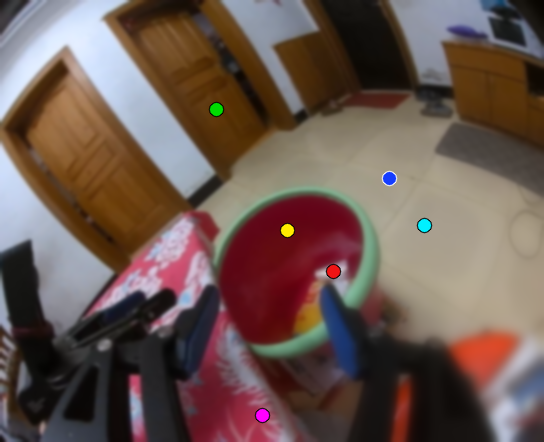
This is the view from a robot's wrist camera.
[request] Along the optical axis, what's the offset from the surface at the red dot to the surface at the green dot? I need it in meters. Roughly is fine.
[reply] Approx. 1.56 m
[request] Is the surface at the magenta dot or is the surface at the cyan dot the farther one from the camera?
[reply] The surface at the cyan dot
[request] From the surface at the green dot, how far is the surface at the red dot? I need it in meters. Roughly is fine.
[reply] Approx. 2.11 m
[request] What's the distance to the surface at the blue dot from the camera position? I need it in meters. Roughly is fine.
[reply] Approx. 1.03 m
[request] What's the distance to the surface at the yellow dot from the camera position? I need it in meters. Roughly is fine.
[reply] Approx. 0.39 m
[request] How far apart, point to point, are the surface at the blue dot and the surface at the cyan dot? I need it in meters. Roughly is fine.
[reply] Approx. 0.37 m
